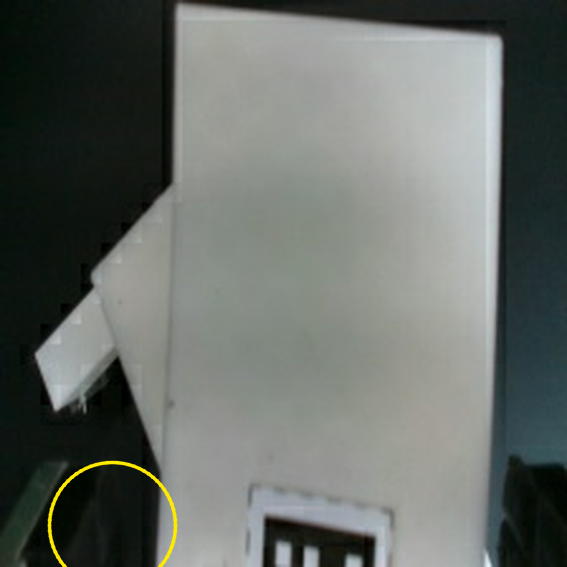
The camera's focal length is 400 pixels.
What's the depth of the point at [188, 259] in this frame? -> ~3.2 inches.
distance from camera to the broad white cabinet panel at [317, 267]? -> ~3.1 inches.
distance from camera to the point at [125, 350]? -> ~4.3 inches.
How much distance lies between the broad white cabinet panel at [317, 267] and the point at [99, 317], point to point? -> ~6.6 inches.
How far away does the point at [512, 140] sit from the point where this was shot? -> ~9.5 inches.
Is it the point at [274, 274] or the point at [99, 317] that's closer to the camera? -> The point at [274, 274].
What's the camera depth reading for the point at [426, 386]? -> ~3.1 inches.
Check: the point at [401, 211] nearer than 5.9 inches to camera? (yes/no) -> Yes.
